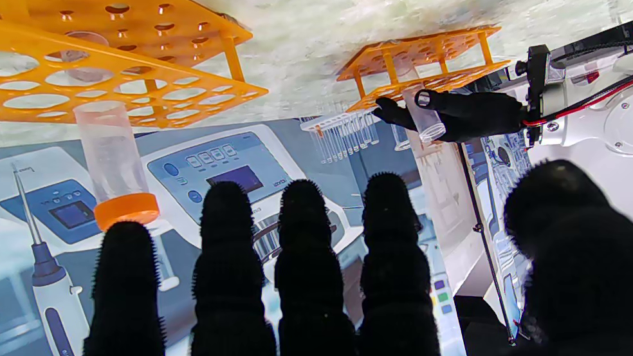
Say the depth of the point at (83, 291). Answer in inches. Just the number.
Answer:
20.9
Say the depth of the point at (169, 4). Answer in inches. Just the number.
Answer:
8.5
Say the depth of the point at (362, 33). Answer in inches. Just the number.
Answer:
15.0
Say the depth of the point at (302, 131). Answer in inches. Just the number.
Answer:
42.2
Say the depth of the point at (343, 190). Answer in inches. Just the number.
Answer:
45.1
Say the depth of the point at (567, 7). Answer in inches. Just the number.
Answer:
19.6
